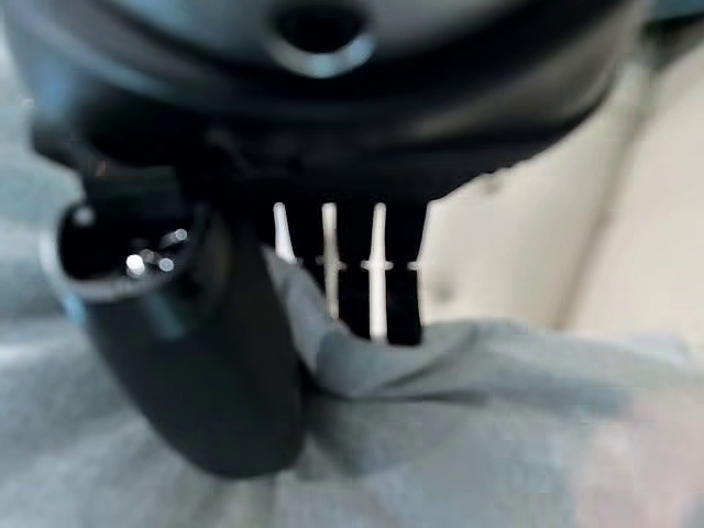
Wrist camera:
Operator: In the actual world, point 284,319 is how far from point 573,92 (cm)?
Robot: About 7.0 cm.
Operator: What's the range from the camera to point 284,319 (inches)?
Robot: About 3.0 in.
